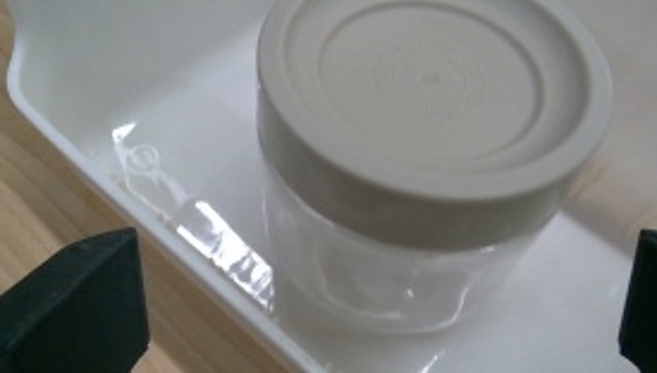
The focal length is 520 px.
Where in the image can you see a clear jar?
(404,245)

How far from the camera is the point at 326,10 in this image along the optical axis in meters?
0.128

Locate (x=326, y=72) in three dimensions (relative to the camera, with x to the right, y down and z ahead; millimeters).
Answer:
(0, -26, 120)

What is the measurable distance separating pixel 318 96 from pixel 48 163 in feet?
0.469

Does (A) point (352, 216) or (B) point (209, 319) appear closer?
(A) point (352, 216)

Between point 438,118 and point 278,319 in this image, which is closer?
point 438,118

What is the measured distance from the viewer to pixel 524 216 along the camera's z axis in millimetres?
102

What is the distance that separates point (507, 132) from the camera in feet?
0.365

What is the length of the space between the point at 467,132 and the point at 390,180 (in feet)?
0.085

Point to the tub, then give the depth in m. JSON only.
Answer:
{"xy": [189, 77], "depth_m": 0.228}

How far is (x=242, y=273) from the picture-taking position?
0.181m

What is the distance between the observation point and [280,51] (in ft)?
0.376

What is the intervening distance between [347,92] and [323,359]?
91 mm

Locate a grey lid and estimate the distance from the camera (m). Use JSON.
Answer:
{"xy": [433, 82], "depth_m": 0.121}

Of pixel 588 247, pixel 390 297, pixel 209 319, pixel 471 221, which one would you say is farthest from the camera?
pixel 588 247

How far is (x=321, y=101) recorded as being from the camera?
11.2 cm

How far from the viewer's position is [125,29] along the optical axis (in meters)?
0.196

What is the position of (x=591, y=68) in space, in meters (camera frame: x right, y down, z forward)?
(0.059, -0.026, 0.117)

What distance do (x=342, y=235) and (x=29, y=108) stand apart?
4.07 inches

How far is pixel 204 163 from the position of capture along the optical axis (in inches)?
8.13
